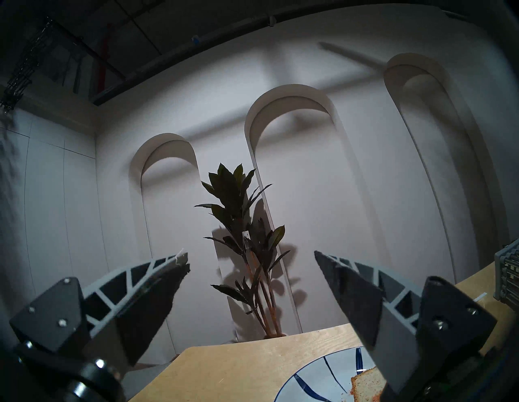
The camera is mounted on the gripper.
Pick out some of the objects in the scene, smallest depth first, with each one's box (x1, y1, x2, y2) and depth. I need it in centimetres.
blue and white plate: [274, 347, 375, 402]; 23.5 cm
green potted plant: [195, 164, 290, 338]; 143.6 cm

